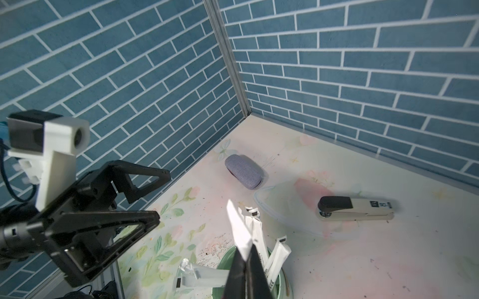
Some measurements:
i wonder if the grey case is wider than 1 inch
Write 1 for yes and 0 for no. 1
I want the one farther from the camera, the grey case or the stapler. the grey case
